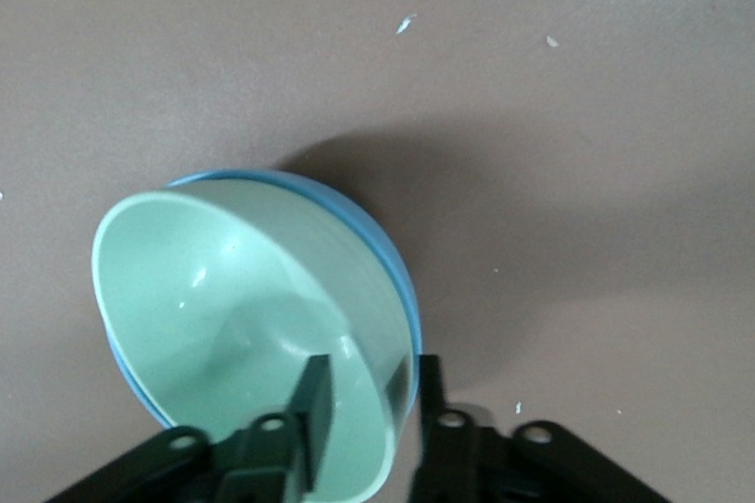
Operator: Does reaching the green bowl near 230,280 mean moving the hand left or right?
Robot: left
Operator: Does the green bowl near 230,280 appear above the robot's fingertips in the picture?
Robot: yes
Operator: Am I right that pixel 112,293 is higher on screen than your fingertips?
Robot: yes
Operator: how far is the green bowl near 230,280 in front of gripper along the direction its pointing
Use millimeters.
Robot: 54 millimeters
